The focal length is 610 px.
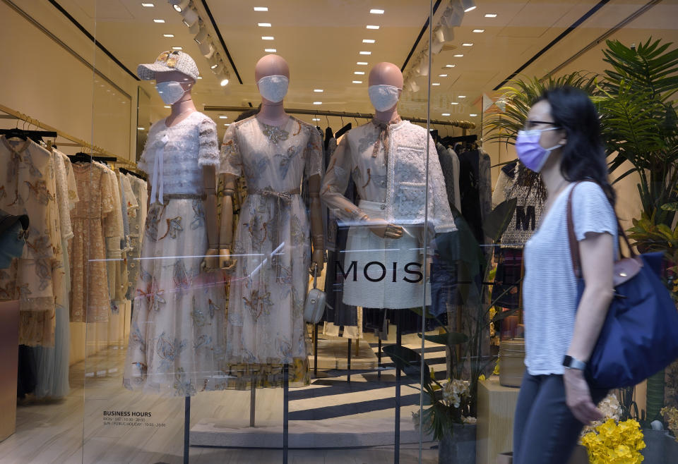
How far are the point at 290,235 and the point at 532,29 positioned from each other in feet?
5.35

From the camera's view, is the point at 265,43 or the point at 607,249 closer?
the point at 607,249

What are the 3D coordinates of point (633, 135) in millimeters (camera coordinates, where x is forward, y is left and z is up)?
(3023, -1462, 482)

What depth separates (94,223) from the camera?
3217 mm

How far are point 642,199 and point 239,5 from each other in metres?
2.28

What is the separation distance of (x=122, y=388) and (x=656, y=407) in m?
2.65

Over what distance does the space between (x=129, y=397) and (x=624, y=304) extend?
2.38m

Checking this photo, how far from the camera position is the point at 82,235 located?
446cm

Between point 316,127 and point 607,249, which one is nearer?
point 607,249

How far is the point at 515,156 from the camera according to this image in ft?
9.60

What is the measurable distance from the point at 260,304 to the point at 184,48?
1.32 m

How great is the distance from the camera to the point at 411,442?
301cm

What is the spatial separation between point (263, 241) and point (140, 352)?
81cm

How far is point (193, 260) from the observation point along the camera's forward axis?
294 cm

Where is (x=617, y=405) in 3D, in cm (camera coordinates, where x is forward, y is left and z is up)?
(298, -136, -85)

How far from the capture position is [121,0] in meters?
3.06

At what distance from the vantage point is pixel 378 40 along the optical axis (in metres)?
3.05

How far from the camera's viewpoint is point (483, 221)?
3.04m

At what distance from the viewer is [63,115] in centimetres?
523

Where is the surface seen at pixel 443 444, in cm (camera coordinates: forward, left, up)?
(300, -51, -105)

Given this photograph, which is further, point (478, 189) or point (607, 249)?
point (478, 189)
